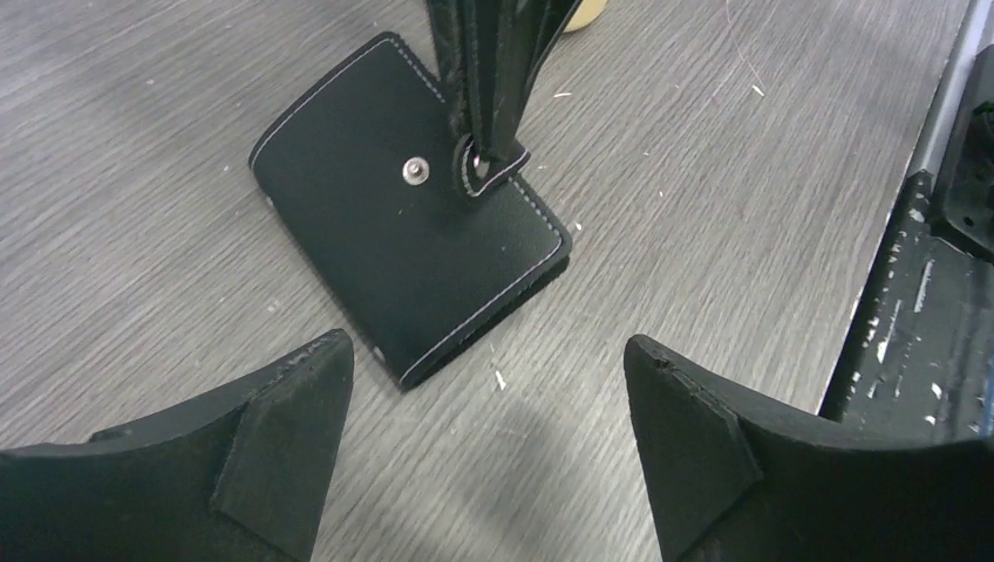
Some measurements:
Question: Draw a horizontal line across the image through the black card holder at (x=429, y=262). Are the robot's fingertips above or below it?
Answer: below

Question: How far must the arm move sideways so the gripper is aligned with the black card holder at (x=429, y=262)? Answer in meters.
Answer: left by 0.019 m

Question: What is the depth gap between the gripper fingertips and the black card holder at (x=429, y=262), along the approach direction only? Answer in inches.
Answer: 1.1 in

